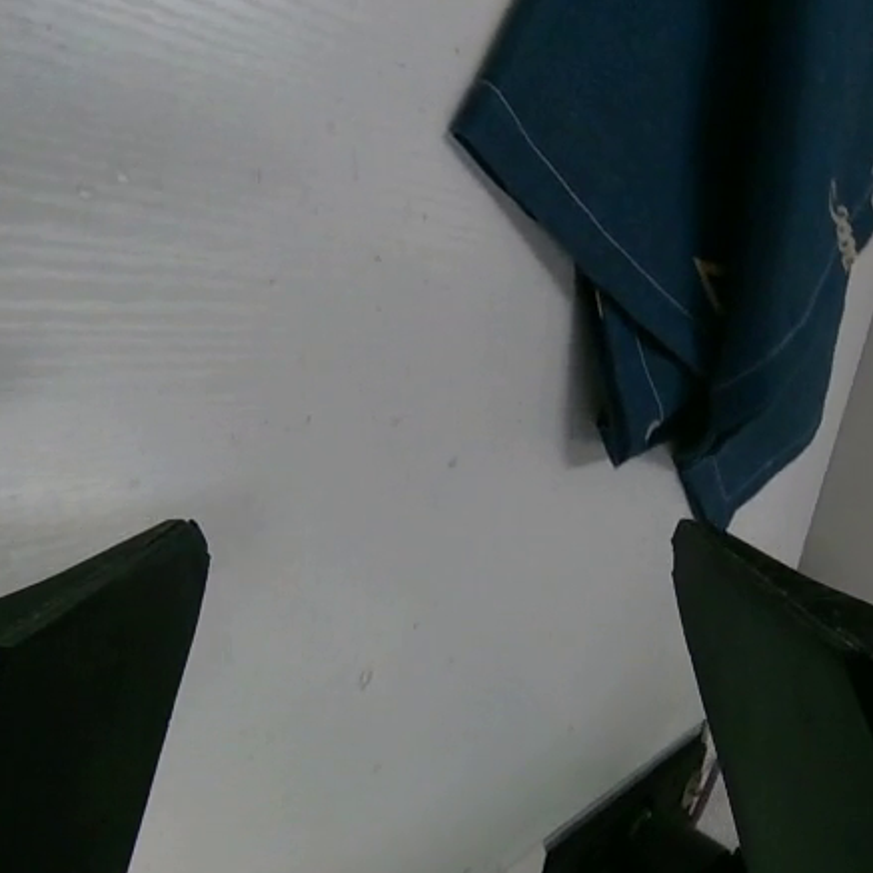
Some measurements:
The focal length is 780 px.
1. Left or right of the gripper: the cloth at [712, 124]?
right
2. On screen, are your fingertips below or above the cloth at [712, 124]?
below
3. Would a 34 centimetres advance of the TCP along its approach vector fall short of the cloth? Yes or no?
no
